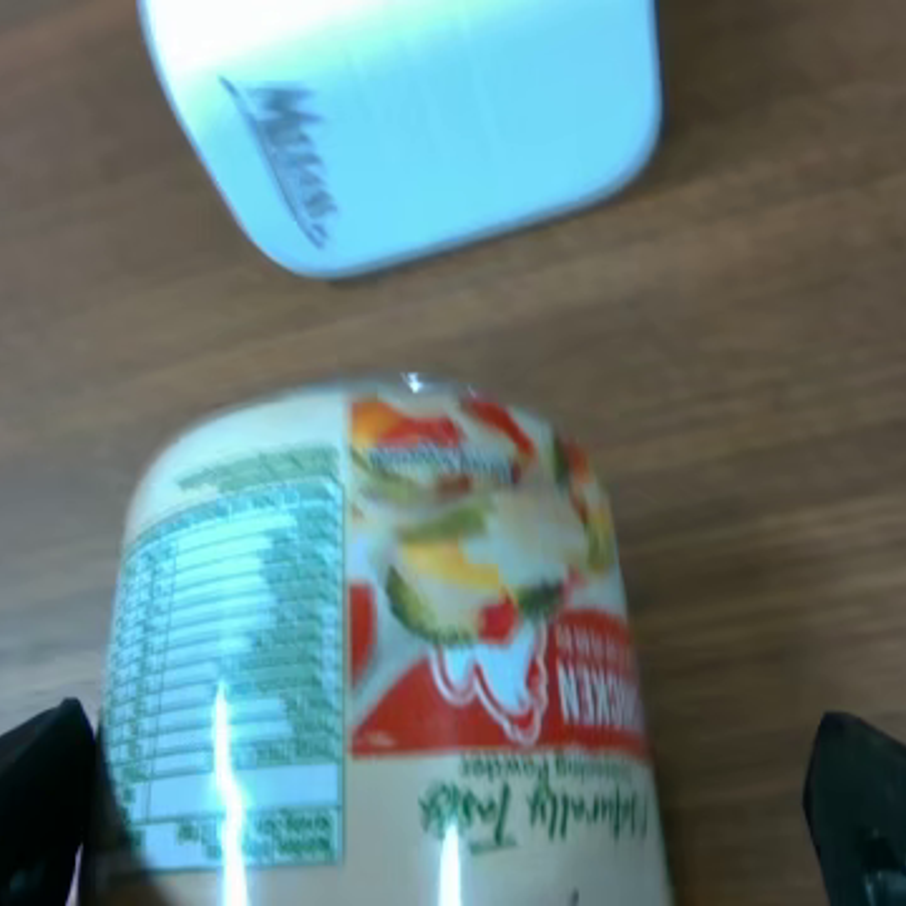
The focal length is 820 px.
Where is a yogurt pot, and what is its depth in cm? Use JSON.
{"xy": [376, 746], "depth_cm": 7.1}
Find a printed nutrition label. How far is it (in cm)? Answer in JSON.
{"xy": [225, 733], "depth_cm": 7.4}
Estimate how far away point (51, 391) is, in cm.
20.4
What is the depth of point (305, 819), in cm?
6.9
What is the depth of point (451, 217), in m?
0.18
